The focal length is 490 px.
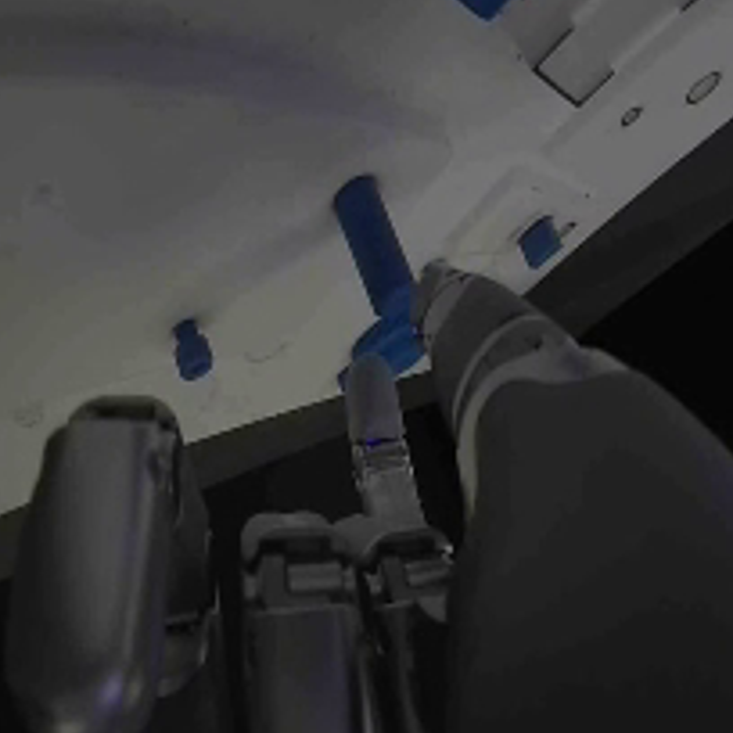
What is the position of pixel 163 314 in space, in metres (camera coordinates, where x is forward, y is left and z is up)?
(0.163, 0.070, 0.015)

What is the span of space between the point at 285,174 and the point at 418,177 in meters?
0.056

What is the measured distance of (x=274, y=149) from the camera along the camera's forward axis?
13.3cm

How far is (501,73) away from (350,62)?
0.207 feet

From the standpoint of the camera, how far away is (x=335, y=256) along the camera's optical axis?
19.6 centimetres

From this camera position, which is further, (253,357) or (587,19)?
(253,357)

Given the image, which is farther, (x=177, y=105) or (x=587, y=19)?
(x=587, y=19)

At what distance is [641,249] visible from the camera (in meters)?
0.480

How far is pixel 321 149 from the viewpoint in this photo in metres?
0.142

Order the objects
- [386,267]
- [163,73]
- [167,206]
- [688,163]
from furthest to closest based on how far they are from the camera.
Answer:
[688,163] > [386,267] > [167,206] > [163,73]

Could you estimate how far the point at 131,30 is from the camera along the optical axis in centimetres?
9.6

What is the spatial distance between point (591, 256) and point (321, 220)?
34.0cm

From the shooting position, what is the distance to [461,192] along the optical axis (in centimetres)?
22.7

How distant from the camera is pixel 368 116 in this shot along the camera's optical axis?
0.144 meters

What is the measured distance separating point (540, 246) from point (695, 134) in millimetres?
133

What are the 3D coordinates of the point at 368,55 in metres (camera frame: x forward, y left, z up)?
(0.136, 0.003, 0.073)

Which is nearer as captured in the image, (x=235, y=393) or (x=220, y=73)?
(x=220, y=73)

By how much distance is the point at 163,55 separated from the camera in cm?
10.2

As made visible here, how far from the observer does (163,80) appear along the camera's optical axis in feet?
0.328

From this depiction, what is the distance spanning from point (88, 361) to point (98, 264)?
4.1cm

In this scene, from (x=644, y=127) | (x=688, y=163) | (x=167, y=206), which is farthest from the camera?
(x=688, y=163)

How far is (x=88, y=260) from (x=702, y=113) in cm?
31.9

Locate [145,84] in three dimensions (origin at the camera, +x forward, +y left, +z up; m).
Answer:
(0.097, 0.049, 0.049)
